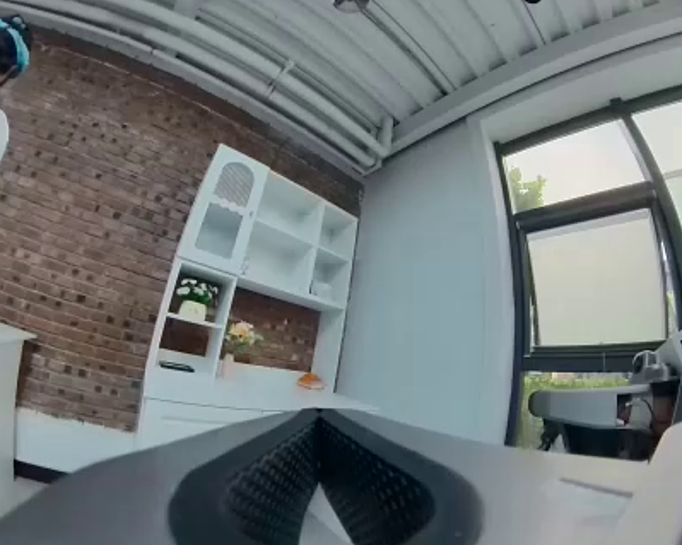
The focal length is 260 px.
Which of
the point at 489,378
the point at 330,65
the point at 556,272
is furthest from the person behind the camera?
the point at 330,65

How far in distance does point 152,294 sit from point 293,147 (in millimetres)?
1519

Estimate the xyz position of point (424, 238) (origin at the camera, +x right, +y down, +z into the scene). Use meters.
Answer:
(0.571, -0.235, 1.734)

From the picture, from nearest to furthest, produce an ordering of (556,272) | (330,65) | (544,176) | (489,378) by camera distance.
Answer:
(489,378), (556,272), (544,176), (330,65)

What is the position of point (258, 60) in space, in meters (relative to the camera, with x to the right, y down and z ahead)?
(-0.476, -1.323, 1.303)

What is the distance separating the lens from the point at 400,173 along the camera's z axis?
2.130m

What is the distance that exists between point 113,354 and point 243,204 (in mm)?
1031

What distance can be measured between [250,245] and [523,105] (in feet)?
6.737

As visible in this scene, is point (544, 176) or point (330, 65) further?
point (330, 65)

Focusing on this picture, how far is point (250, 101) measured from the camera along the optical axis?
1.599 m

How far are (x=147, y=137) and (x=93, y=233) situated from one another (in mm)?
669

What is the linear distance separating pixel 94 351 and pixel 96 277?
37.2 cm

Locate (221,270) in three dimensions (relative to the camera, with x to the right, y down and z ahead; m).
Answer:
(-0.555, -0.011, 1.125)

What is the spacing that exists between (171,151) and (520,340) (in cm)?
229.4

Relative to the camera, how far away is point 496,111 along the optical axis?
154.4cm

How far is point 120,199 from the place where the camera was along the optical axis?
1092 millimetres

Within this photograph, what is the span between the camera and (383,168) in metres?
2.327

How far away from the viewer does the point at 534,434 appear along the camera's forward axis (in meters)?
1.047

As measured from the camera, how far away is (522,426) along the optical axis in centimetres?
110.1

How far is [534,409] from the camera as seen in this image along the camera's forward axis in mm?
194

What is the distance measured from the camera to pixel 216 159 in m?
1.182

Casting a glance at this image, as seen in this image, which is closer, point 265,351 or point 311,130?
point 265,351

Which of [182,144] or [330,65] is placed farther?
[330,65]
